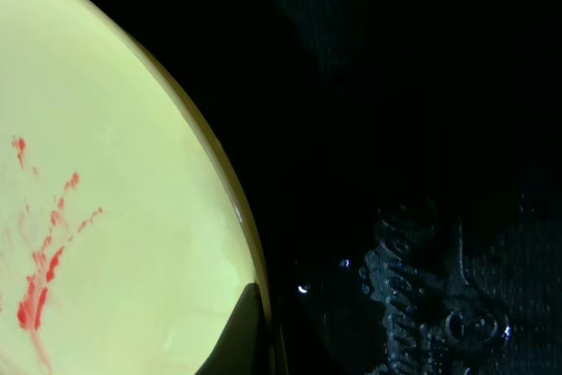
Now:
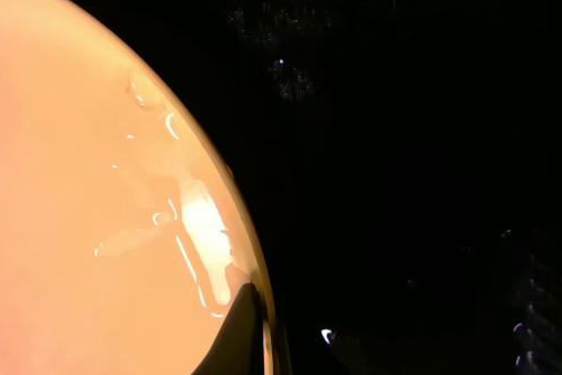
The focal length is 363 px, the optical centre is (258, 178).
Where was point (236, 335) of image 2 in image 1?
on the gripper
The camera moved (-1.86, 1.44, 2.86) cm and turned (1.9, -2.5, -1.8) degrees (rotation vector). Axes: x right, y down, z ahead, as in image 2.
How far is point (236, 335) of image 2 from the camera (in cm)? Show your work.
Same point in image 1: it moves with the camera, so can't triangulate
Depth ≈ 6.8 cm
